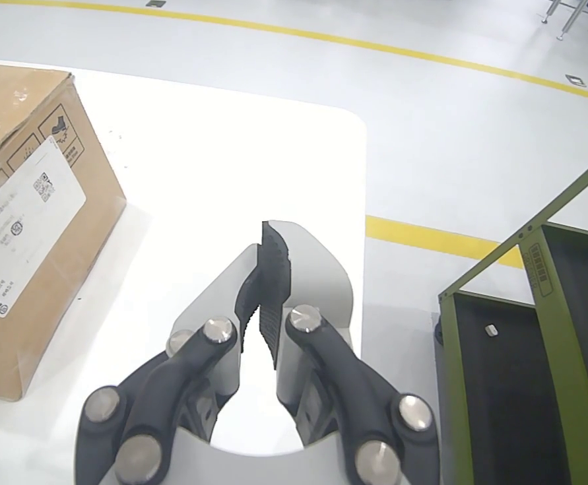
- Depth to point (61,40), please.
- About 170.3 cm.
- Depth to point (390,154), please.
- About 150.1 cm.
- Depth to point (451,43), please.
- About 224.0 cm.
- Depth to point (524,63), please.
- About 224.8 cm.
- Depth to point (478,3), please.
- About 277.3 cm.
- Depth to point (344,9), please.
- About 233.2 cm.
